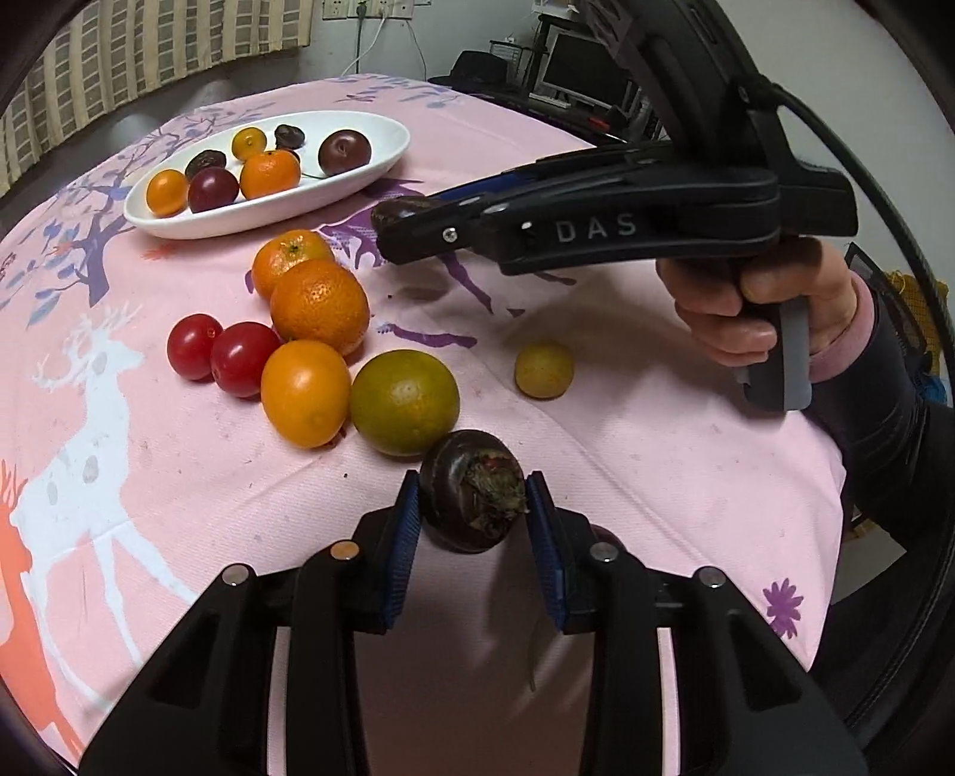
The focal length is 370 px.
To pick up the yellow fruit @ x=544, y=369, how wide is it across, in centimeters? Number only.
2.5
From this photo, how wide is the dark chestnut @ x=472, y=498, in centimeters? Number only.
3.2
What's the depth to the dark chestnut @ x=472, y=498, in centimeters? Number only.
10.3
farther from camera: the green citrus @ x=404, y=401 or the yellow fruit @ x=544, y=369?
yellow fruit
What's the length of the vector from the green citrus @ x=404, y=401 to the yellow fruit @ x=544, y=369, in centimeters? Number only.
6.1
